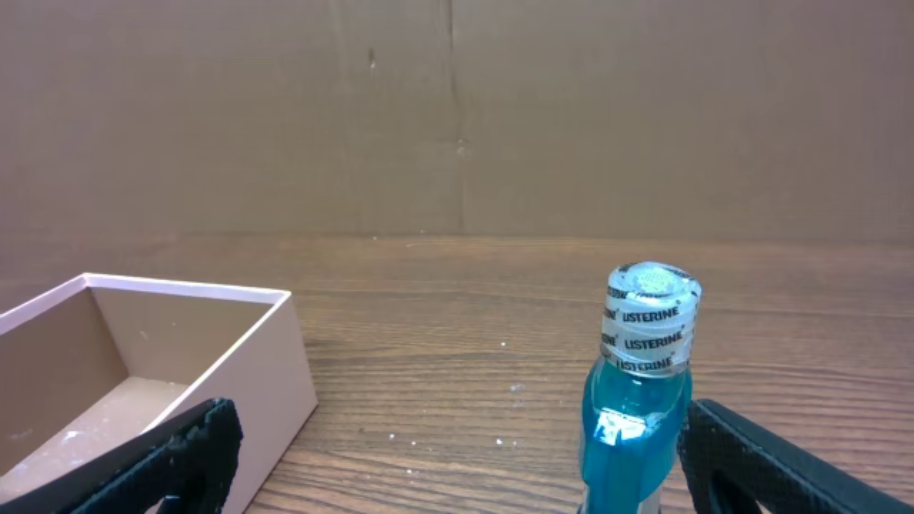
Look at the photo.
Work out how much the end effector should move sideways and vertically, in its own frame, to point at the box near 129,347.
Left: 27.4 cm, then down: 16.0 cm
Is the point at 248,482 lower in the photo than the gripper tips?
Yes
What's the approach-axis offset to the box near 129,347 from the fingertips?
~24.5 cm
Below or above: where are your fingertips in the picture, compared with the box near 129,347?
Below
